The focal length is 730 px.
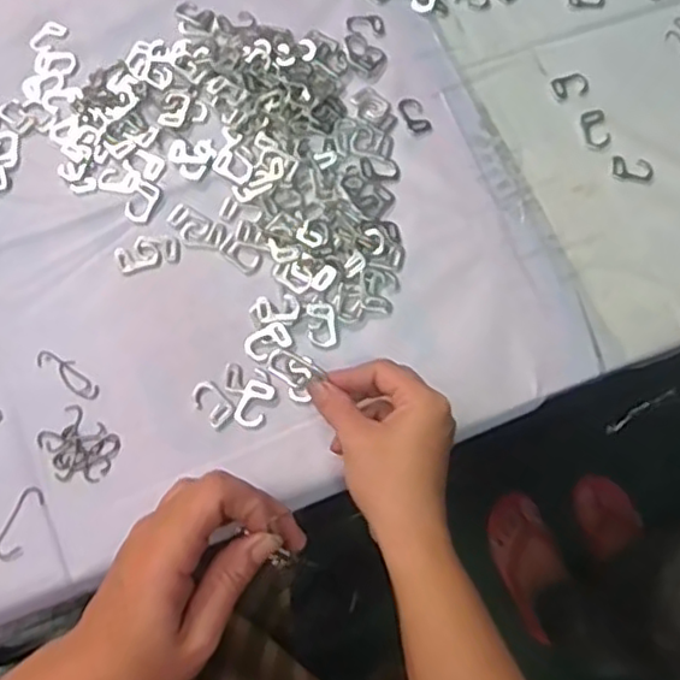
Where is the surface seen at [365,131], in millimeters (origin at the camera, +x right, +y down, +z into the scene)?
(19, -157, 549)

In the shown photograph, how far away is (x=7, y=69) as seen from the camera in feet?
1.848

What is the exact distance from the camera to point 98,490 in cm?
46.8

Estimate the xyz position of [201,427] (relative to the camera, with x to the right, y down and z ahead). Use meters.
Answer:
(-0.091, 0.057, 0.481)

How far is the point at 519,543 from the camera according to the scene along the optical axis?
1215 millimetres

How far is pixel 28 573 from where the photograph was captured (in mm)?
448

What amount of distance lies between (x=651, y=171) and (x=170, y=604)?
451 millimetres

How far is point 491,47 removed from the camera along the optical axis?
581 mm

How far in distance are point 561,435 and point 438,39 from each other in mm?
889

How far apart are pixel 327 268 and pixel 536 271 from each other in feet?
0.487

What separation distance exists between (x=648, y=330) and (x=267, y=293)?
26.5 centimetres

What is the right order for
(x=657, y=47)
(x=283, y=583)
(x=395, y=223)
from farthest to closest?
(x=283, y=583) → (x=657, y=47) → (x=395, y=223)

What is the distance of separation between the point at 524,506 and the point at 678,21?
32.89 inches

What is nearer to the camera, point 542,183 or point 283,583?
point 542,183

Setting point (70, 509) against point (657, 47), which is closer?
point (70, 509)

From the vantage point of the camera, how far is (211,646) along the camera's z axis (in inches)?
13.10

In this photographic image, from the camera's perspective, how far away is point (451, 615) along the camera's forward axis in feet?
1.287

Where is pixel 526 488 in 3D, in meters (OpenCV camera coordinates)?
(0.334, 0.264, 1.325)

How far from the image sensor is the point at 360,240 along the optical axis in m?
0.518

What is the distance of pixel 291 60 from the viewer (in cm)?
56.0

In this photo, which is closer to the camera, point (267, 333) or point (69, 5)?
point (267, 333)

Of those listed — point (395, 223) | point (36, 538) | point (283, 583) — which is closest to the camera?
point (36, 538)

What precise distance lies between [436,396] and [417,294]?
0.110 meters
